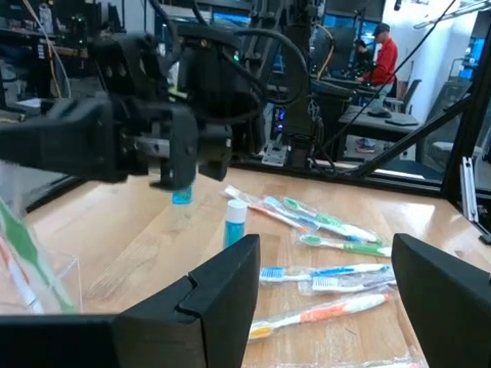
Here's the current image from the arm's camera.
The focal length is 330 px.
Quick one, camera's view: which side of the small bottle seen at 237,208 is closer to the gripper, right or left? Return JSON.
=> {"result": "right"}
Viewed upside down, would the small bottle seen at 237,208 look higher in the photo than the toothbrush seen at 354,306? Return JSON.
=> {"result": "no"}
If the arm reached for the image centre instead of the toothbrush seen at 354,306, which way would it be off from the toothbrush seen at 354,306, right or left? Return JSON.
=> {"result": "left"}
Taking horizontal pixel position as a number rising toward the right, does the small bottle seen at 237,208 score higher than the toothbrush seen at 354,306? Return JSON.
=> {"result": "no"}
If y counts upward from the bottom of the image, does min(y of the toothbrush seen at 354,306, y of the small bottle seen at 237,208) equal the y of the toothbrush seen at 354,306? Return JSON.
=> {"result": "yes"}
